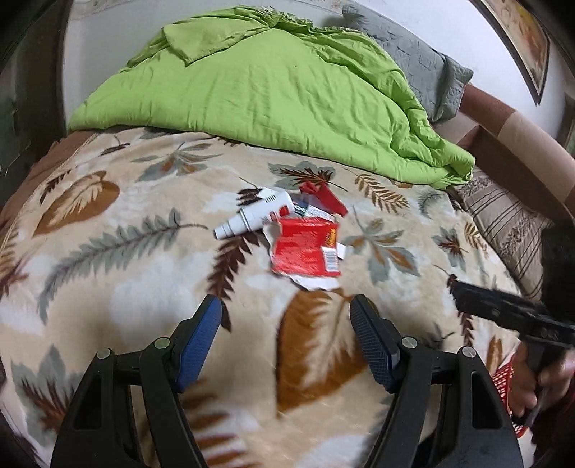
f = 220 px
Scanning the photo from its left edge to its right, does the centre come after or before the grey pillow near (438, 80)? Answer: before
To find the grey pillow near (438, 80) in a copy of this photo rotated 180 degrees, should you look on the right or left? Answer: left
